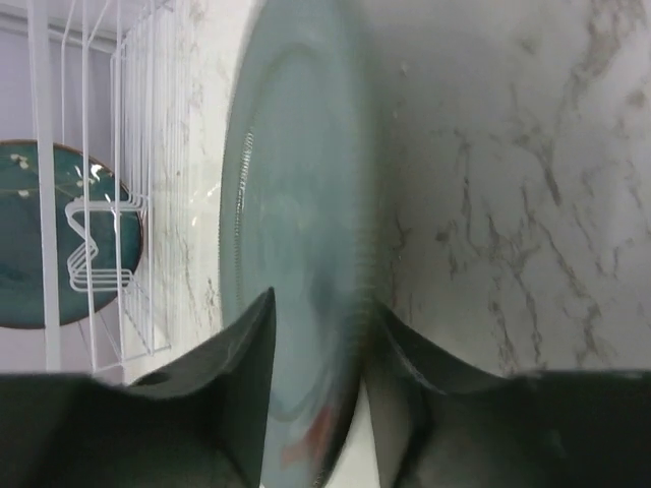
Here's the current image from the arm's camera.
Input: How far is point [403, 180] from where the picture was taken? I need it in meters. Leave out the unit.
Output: 0.160
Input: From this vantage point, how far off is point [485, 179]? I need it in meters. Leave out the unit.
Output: 0.131
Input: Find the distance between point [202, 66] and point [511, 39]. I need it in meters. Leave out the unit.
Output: 0.281
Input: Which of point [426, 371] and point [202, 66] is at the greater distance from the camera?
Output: point [202, 66]
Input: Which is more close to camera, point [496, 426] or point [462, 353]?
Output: point [496, 426]
